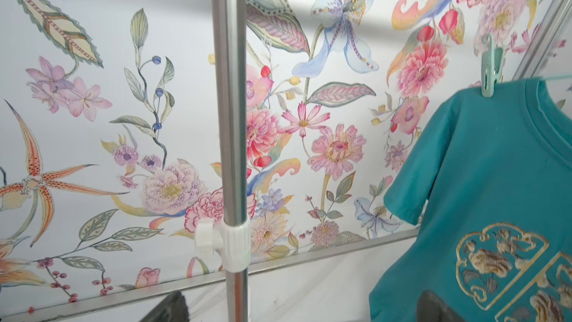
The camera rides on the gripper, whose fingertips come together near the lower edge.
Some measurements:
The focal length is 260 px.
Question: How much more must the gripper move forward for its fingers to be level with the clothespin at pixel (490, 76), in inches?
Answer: About 11.5 inches

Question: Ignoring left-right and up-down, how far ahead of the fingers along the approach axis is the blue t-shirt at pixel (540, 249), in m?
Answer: About 0.158 metres

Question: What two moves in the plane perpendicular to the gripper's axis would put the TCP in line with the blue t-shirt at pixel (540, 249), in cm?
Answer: 27.6 centimetres right; 13.2 centimetres down

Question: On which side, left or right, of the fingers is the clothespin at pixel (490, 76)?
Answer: Right

